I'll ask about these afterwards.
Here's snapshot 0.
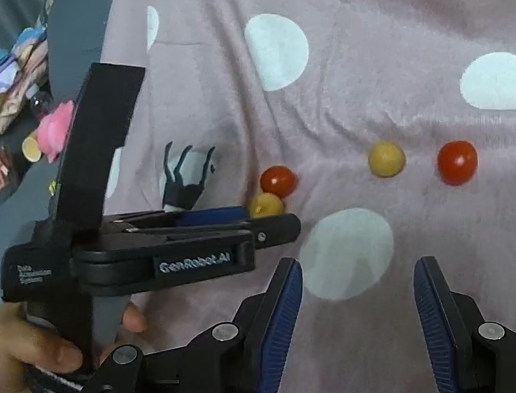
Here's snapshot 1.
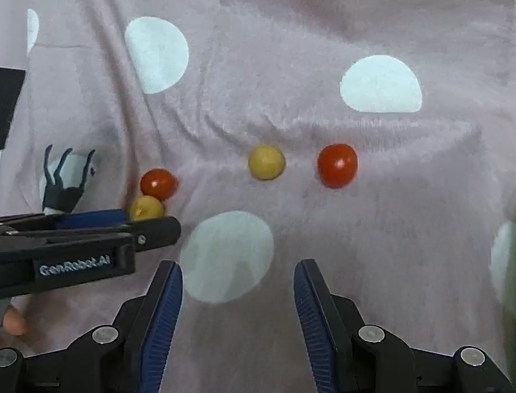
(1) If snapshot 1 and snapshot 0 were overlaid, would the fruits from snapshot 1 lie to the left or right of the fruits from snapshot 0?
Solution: Left
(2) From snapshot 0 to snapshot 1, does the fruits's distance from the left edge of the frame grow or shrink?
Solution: Shrink
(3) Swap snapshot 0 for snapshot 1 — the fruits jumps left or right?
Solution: Left
